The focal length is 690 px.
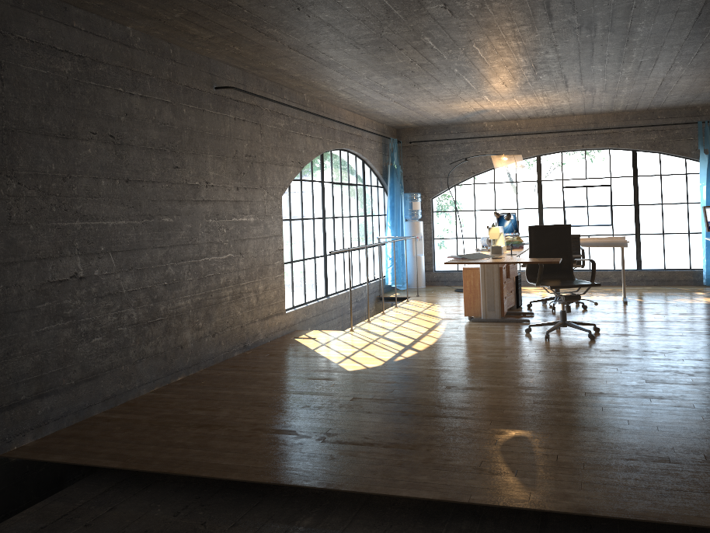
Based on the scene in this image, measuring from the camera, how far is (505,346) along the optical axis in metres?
5.93

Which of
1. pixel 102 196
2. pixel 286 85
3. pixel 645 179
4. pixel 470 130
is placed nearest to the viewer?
pixel 102 196

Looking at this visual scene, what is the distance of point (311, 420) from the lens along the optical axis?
13.4 feet

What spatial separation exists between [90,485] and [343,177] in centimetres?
2786

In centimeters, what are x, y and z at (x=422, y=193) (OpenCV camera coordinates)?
(108, -115, 1081)

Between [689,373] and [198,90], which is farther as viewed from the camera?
[198,90]

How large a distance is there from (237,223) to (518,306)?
145 inches

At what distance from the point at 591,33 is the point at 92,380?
4335 millimetres

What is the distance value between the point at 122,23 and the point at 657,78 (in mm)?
5466

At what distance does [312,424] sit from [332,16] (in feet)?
8.57

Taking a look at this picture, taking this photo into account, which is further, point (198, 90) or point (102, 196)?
point (198, 90)

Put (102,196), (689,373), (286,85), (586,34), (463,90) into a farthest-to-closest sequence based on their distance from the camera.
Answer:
(463,90), (286,85), (586,34), (689,373), (102,196)

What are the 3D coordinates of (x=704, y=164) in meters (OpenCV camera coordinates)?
(4.84, -1.41, 9.32)

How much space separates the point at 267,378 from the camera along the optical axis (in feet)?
16.8

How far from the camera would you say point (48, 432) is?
401 centimetres

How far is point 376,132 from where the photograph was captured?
32.3ft

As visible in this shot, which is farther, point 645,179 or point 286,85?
point 645,179

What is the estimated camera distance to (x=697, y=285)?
9.62 metres

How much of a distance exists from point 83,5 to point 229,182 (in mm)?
2073

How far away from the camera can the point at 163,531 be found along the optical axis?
2.93 metres

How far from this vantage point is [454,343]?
6.16m

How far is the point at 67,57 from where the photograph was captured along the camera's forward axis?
4.07 metres

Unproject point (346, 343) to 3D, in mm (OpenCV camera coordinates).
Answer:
(-80, 696, 6392)
